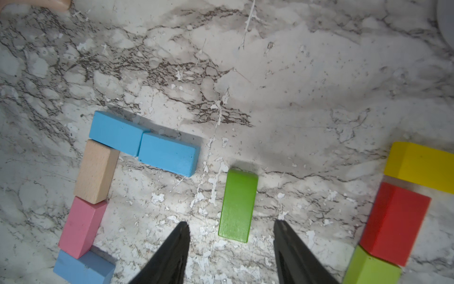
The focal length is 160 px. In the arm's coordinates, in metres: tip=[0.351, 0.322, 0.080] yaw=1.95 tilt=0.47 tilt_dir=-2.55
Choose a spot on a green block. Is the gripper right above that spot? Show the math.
Green block: at (242, 181)
Going straight down, the gripper lands at: (235, 198)
Error right in the image ≈ 0.006 m
Error up in the image ≈ 0.015 m
Image right, in the arm's axes = (cos(yaw), sin(yaw)) = (cos(1.95), sin(1.95)) = (-0.370, 0.929)
Image up, in the arm's axes = (-sin(yaw), cos(yaw)) = (-0.929, -0.370)
Move = error right × image right + error up × image up = 0.006 × (-0.370, 0.929) + 0.015 × (-0.929, -0.370) = (-0.016, 0.000) m
Goal = tip + move = (0.351, 0.322) + (-0.016, 0.000) = (0.335, 0.322) m
Distance to move = √((-0.016)² + 0.000²) = 0.016 m
Lined up (within 0.02 m)? 0.016 < 0.02, so yes
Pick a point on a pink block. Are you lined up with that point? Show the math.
Pink block: at (85, 213)
Going straight down, the gripper lands at: (235, 198)
Error right in the image ≈ -0.164 m
Error up in the image ≈ -0.025 m
Image right, in the arm's axes = (cos(yaw), sin(yaw)) = (cos(1.95), sin(1.95)) = (-0.370, 0.929)
Image up, in the arm's axes = (-sin(yaw), cos(yaw)) = (-0.929, -0.370)
Move = error right × image right + error up × image up = -0.164 × (-0.370, 0.929) + (-0.025) × (-0.929, -0.370) = (0.084, -0.143) m
Goal = tip + move = (0.351, 0.322) + (0.084, -0.143) = (0.435, 0.179) m
Distance to move = √(0.084² + (-0.143)²) = 0.166 m
Lined up (within 0.02 m)? 0.166 ≥ 0.02, so no
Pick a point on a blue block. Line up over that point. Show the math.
Blue block: at (119, 133)
Going straight down, the gripper lands at: (235, 198)
Error right in the image ≈ -0.123 m
Error up in the image ≈ 0.056 m
Image right, in the arm's axes = (cos(yaw), sin(yaw)) = (cos(1.95), sin(1.95)) = (-0.370, 0.929)
Image up, in the arm's axes = (-sin(yaw), cos(yaw)) = (-0.929, -0.370)
Move = error right × image right + error up × image up = -0.123 × (-0.370, 0.929) + 0.056 × (-0.929, -0.370) = (-0.007, -0.135) m
Goal = tip + move = (0.351, 0.322) + (-0.007, -0.135) = (0.344, 0.187) m
Distance to move = √((-0.007)² + (-0.135)²) = 0.135 m
Lined up to begin with (within 0.02 m)? 0.135 ≥ 0.02, so no
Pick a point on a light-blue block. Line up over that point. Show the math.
Light-blue block: at (172, 155)
Going straight down, the gripper lands at: (235, 198)
Error right in the image ≈ -0.063 m
Error up in the image ≈ 0.037 m
Image right, in the arm's axes = (cos(yaw), sin(yaw)) = (cos(1.95), sin(1.95)) = (-0.370, 0.929)
Image up, in the arm's axes = (-sin(yaw), cos(yaw)) = (-0.929, -0.370)
Move = error right × image right + error up × image up = -0.063 × (-0.370, 0.929) + 0.037 × (-0.929, -0.370) = (-0.011, -0.072) m
Goal = tip + move = (0.351, 0.322) + (-0.011, -0.072) = (0.340, 0.250) m
Distance to move = √((-0.011)² + (-0.072)²) = 0.073 m
Lined up to begin with (within 0.02 m)? 0.073 ≥ 0.02, so no
